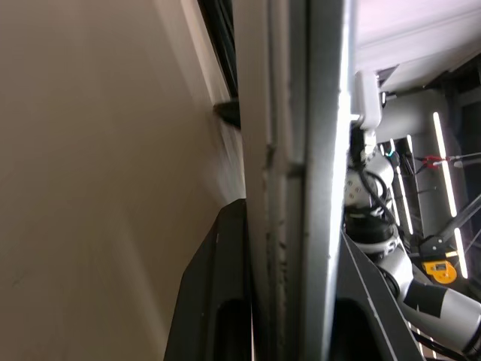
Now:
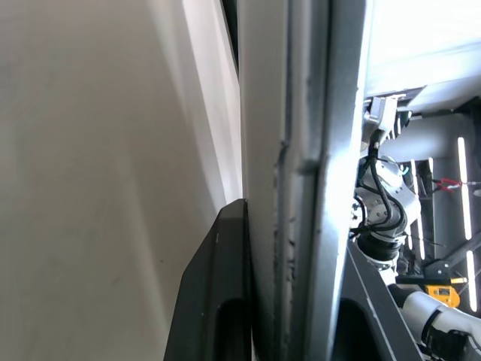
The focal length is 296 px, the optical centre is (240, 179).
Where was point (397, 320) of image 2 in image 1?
on the gripper
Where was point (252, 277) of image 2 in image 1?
on the gripper
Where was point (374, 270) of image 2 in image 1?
on the gripper
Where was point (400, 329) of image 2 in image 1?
on the gripper
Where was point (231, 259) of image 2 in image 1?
on the gripper
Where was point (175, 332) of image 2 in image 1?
on the gripper
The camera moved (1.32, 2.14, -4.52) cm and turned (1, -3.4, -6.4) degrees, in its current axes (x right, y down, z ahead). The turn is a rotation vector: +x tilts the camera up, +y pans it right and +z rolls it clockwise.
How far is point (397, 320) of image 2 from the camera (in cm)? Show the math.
Match in image 1: it moves with the camera, so can't triangulate
Estimated depth ≈ 6.1 cm
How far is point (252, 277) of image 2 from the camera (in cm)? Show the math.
Match in image 1: it moves with the camera, so can't triangulate
Estimated depth ≈ 6.4 cm
